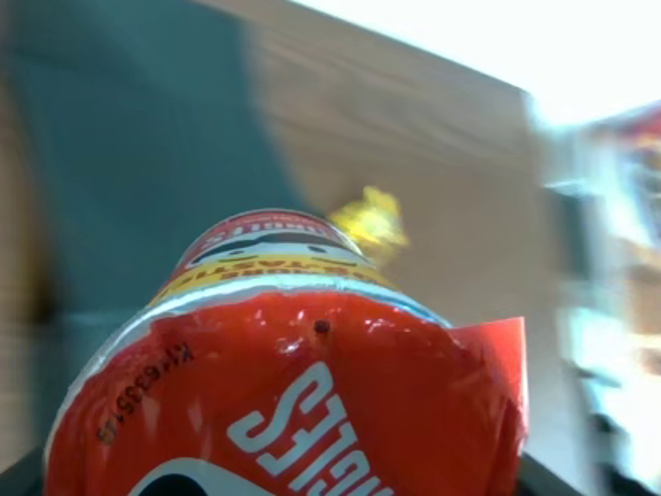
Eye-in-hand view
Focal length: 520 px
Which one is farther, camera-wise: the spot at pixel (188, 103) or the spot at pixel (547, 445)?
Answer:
spot at pixel (547, 445)
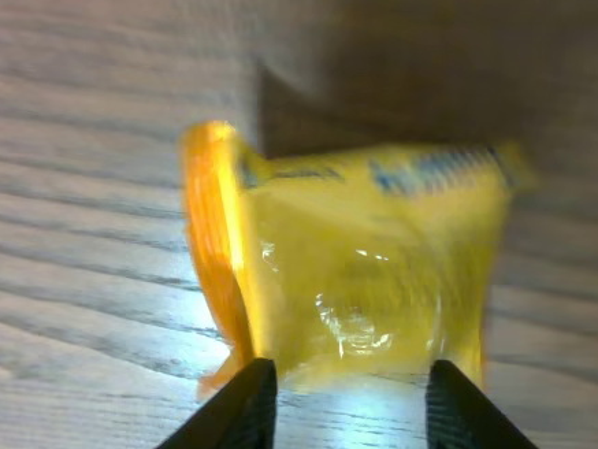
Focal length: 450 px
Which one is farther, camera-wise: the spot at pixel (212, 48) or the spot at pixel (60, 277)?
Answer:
spot at pixel (60, 277)
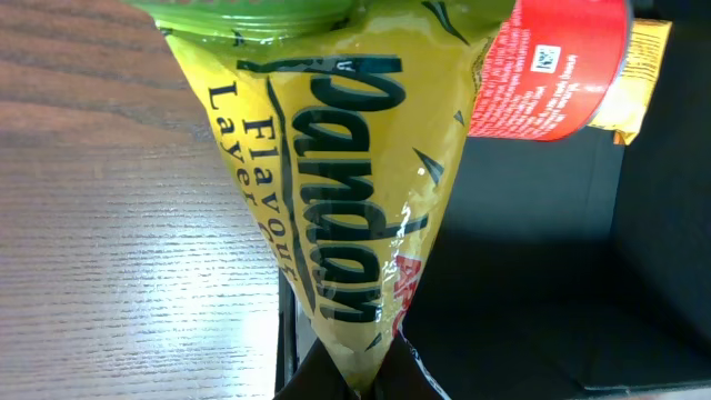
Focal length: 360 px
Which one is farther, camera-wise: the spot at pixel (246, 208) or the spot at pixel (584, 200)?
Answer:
spot at pixel (584, 200)
